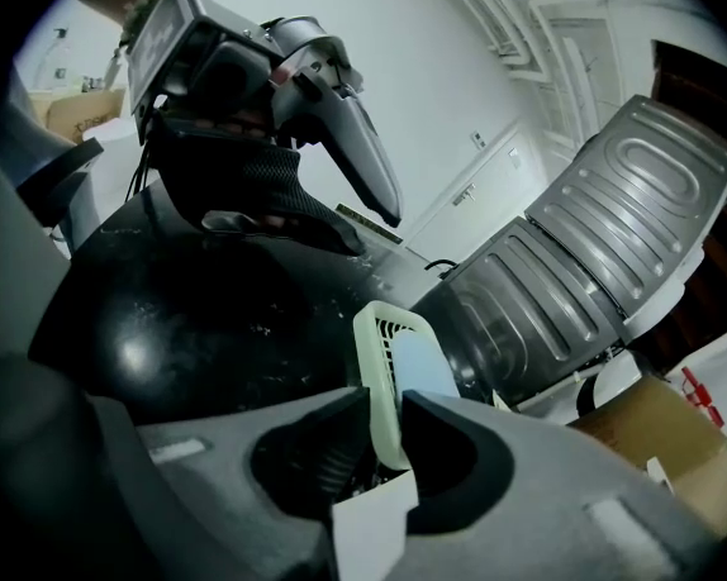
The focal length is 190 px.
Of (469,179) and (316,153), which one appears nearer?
(316,153)

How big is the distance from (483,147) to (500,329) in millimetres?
2310

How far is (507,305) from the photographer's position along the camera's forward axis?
522 mm

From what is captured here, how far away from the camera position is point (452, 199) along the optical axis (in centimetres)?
216.9

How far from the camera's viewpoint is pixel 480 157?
5.760ft

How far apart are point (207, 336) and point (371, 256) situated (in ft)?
0.71

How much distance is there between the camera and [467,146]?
5.425ft

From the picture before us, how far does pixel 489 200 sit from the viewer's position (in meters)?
2.21

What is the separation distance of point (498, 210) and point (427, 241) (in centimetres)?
121.2

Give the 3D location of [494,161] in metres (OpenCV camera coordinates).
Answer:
(1.581, -1.618, 1.792)

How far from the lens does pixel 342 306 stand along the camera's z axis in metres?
0.16

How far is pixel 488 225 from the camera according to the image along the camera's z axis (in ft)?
8.35

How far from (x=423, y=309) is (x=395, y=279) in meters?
0.06

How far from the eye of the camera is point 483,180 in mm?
1987

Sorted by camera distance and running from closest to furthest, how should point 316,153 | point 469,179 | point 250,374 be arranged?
point 250,374 < point 316,153 < point 469,179

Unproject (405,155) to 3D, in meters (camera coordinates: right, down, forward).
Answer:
(0.414, -1.401, 1.707)

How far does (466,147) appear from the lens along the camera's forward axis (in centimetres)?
166.5

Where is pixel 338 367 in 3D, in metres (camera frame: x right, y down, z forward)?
(-0.017, 0.051, 0.122)

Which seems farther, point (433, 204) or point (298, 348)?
point (433, 204)

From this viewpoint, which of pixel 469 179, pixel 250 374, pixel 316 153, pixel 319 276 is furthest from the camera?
pixel 469 179

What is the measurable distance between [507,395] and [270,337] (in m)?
0.66

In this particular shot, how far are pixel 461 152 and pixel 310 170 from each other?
163.5cm
